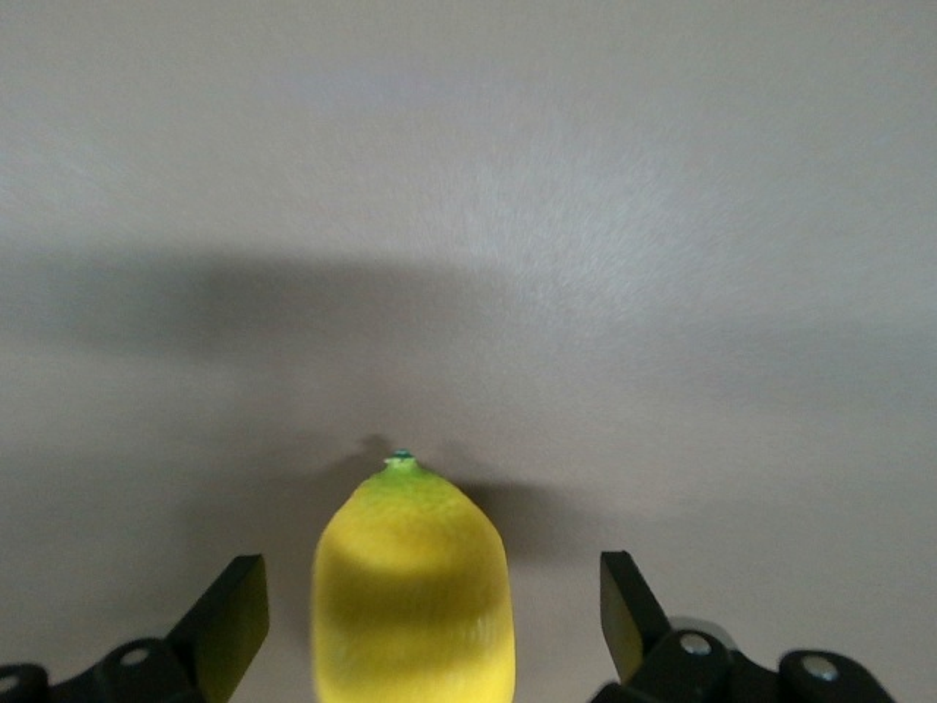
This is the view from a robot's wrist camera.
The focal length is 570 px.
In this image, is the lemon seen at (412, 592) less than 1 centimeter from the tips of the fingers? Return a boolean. False
